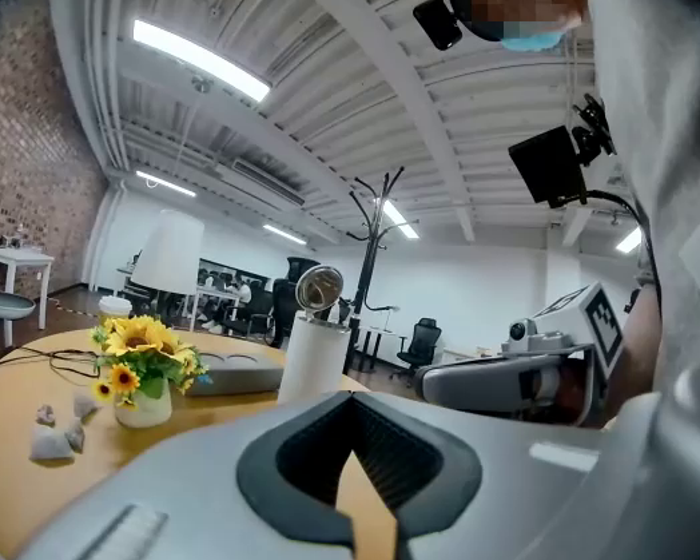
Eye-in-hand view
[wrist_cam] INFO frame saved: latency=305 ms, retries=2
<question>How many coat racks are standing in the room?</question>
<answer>One</answer>
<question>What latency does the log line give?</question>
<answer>The log line gives a latency of 305 ms.</answer>
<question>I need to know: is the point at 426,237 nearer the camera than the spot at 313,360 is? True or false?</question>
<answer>False</answer>
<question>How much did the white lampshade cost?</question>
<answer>Can't tell from the photo</answer>
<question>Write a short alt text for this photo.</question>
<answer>A wide-angle view of an office with yellow flowers in a white pot on a wooden table.</answer>
